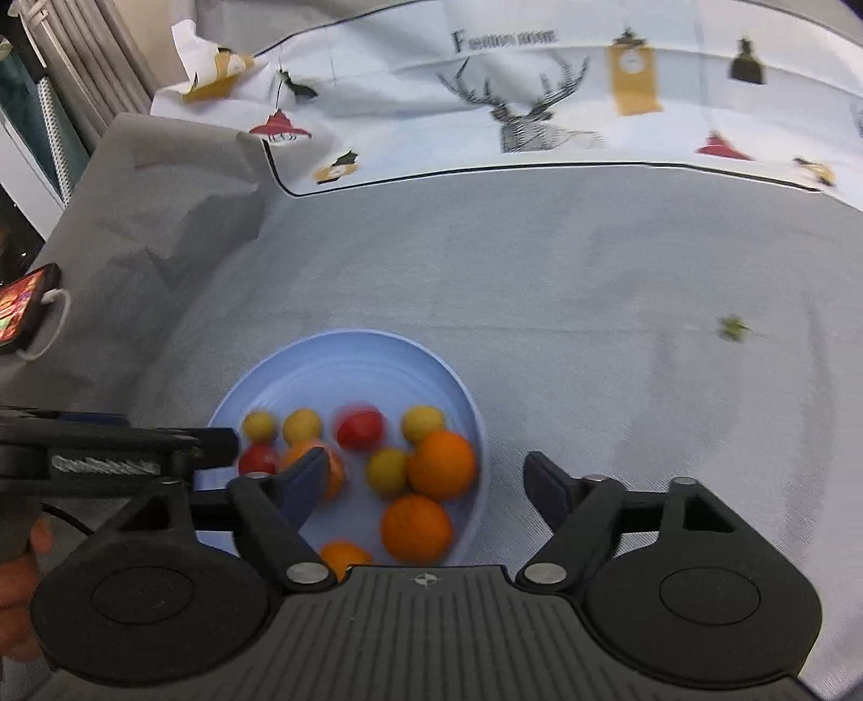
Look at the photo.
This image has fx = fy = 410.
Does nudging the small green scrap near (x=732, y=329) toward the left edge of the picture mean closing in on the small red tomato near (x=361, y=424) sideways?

yes

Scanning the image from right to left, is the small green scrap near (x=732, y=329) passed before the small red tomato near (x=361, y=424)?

yes

